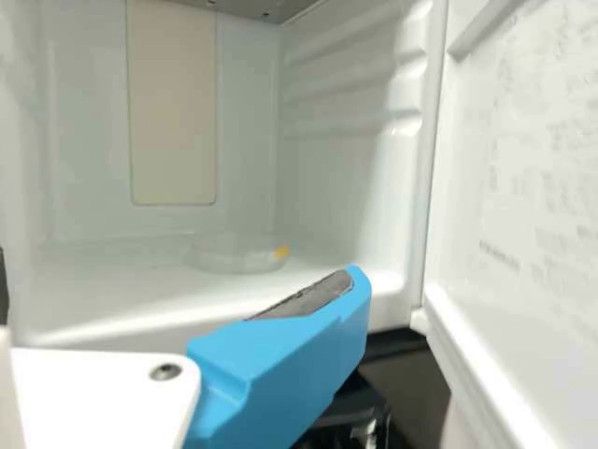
The spot at pixel 257,252 vs the spot at pixel 227,299: how much deeper into the scene is the first? Use a full sentence.
Compared with the spot at pixel 227,299, the spot at pixel 257,252 is farther from the lens by 80mm.
Give me the range from the camera to the spot at pixel 28,305. Use a full sentence.
From where the picture was taken, the spot at pixel 28,305 is about 236mm away.
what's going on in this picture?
a blue gripper finger is in front of an open white compartment, with its door swung open on the right and a clear, shallow round item inside.
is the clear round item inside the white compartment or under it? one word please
inside
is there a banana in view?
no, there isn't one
Looking at this photo, what's the depth of the dish near 235,257? Use a full sentence.
The image puts the dish near 235,257 at a depth of 367mm.
